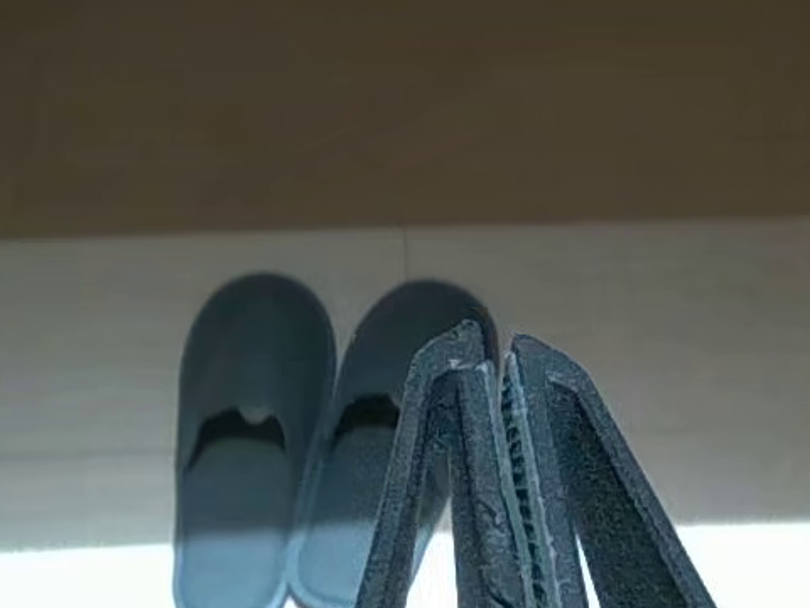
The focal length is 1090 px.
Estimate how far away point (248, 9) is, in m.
0.979
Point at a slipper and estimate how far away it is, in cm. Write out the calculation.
Location: (260, 331)
Edges: (178, 441), (304, 468)
Size in the image = sqrt((304 - 178)**2 + (468 - 441)**2) = 129 px
Actual size ~ 9.1 cm
Distance = focal length * actual size / size in the image = 1090 * 9.1 / 129 = 76.9 cm
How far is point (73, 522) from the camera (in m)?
0.745
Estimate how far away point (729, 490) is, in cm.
75.9
